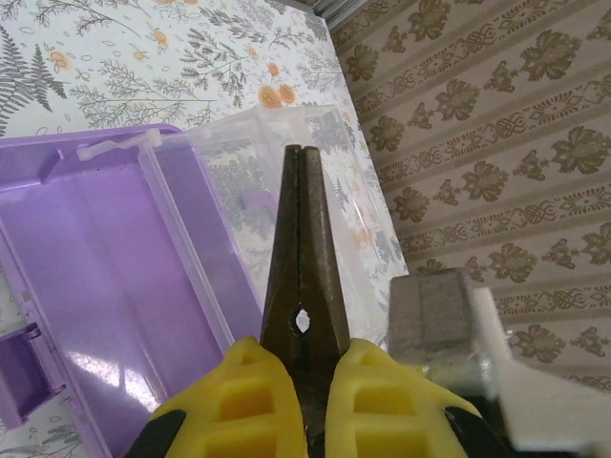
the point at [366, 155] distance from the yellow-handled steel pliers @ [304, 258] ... 606 millimetres
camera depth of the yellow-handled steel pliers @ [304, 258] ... 83 millimetres
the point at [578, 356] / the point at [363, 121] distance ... 536 millimetres
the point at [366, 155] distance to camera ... 663 millimetres
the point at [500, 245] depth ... 611 millimetres
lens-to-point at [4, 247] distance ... 215 millimetres
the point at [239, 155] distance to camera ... 451 millimetres
